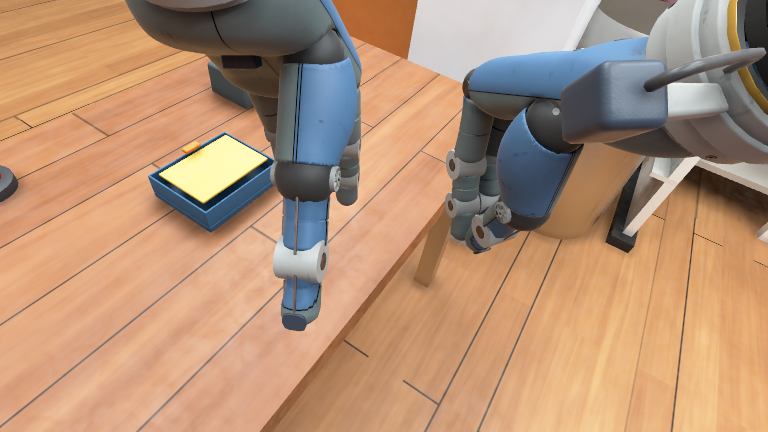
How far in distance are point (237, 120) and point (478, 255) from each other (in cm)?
113.1

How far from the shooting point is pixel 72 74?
2.17 meters

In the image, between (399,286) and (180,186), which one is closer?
(180,186)

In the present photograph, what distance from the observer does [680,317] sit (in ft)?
5.28

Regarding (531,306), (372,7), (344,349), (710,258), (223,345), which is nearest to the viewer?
(223,345)

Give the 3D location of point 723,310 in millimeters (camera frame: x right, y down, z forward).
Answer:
(1357, 378, 1662)

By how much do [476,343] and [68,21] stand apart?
2.98 metres

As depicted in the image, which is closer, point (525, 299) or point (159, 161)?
point (159, 161)

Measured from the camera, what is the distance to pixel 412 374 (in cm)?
132.0

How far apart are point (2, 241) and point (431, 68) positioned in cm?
113.3

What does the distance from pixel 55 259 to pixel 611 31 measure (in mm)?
1485

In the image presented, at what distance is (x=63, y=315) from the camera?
0.54 meters

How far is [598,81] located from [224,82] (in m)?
0.90

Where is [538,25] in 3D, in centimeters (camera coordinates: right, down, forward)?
(40.5, -49.9, 108.9)

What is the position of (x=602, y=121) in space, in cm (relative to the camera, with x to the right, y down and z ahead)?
(5.6, -2.4, 10.6)

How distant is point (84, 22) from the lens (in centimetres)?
254.7

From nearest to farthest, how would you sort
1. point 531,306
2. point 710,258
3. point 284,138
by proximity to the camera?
point 284,138 < point 531,306 < point 710,258

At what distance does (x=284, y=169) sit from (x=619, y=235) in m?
1.90

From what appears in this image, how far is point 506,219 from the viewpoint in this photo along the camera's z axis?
305 millimetres

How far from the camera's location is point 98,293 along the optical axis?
1.873 ft

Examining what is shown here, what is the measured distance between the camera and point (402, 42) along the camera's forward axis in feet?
8.03

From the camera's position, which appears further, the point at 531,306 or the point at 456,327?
the point at 531,306

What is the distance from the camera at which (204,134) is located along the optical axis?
0.83 meters
